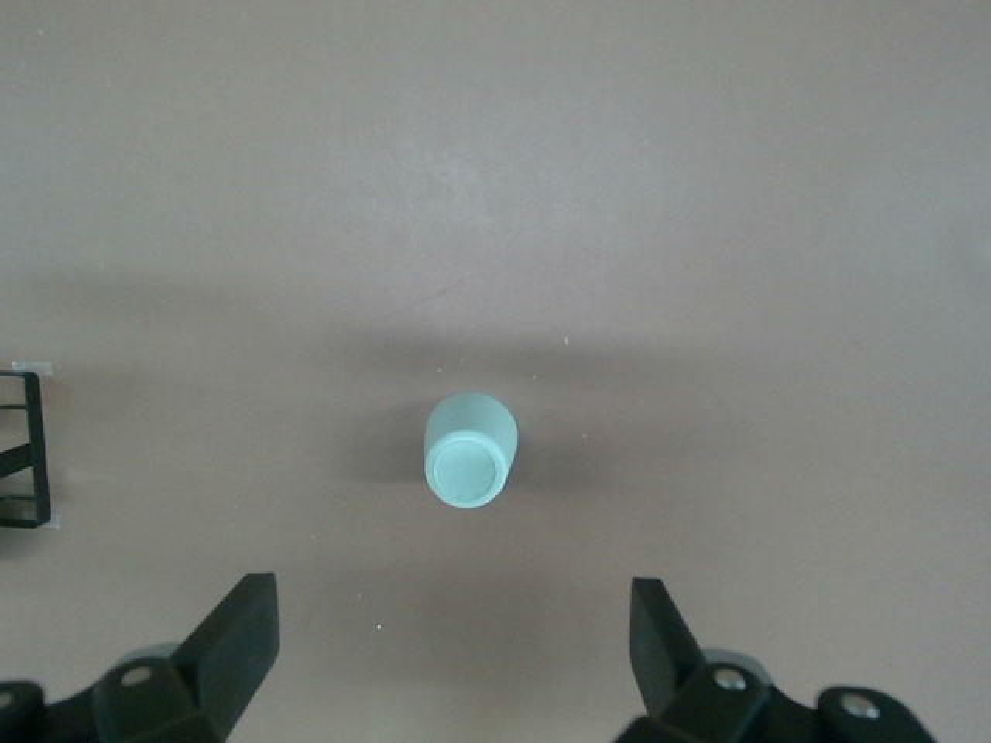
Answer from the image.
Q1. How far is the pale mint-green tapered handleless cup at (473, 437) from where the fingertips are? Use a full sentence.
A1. The pale mint-green tapered handleless cup at (473, 437) is located 24 centimetres from the end effector's fingertips.

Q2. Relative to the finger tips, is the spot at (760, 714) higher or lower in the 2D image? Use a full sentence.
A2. The spot at (760, 714) is lower in the 2D image.

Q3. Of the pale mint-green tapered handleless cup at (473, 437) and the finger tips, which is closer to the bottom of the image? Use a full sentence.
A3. The finger tips are closer to the bottom edge than the pale mint-green tapered handleless cup at (473, 437).

